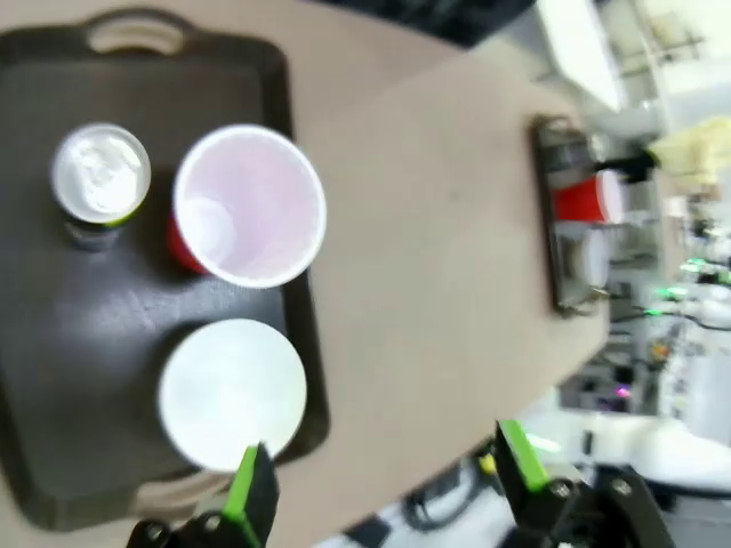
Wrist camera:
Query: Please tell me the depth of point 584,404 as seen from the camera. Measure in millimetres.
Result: 2189
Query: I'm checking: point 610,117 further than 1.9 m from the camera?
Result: yes
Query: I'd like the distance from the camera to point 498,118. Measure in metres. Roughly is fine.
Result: 0.63
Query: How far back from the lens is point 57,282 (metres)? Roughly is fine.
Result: 0.25
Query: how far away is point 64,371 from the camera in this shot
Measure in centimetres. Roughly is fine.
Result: 25
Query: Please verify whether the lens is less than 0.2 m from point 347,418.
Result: no
